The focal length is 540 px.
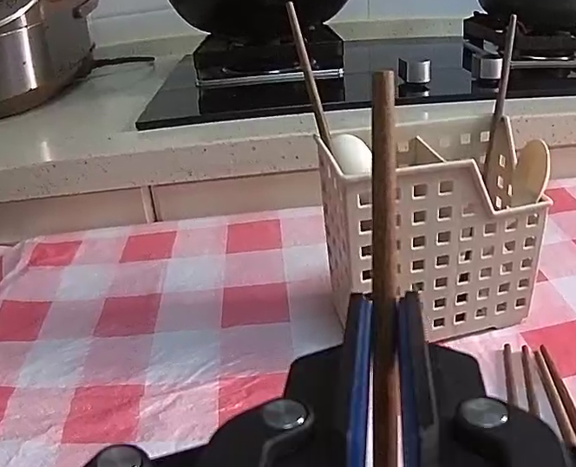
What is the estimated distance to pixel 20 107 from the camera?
0.740 meters

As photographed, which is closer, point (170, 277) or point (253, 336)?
point (253, 336)

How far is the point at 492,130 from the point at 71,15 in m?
0.733

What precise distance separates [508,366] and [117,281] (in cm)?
35.8

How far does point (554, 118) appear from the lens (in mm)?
546

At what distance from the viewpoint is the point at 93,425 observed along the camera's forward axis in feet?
1.126

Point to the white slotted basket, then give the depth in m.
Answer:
(457,256), 0.344 m

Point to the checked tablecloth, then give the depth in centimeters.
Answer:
(145, 347), 41.6 centimeters

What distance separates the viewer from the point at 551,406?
0.309 m

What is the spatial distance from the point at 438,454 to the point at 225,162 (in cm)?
49.7

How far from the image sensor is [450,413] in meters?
0.082

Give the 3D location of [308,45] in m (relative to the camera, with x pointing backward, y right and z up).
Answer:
(-0.727, 0.024, 0.265)

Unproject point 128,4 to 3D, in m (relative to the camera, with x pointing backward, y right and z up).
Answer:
(-1.016, -0.349, 0.463)

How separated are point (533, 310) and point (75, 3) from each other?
83.5 centimetres

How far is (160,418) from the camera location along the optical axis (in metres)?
0.347

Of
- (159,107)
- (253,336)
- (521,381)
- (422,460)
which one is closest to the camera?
(422,460)

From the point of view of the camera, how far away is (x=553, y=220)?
52.2 cm

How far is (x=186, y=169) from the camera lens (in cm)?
55.3

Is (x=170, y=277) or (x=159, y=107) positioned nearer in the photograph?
(x=170, y=277)

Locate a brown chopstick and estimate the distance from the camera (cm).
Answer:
[385,173], 12.0 cm

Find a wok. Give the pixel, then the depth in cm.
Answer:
(258, 0), 67.1 cm
